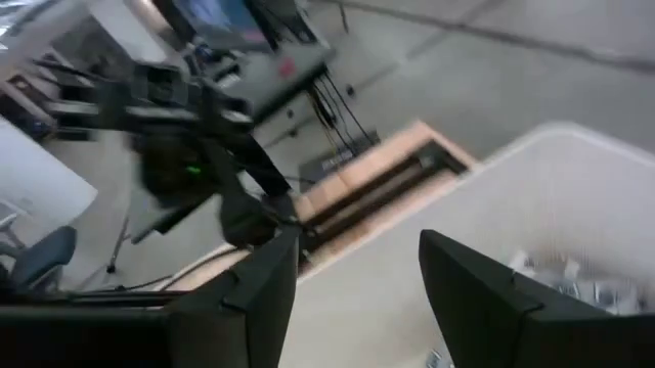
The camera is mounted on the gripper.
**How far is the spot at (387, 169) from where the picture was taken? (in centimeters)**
Looks like 73.9 cm.

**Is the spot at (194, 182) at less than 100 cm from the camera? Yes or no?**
Yes.

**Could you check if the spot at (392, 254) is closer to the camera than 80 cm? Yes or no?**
Yes.

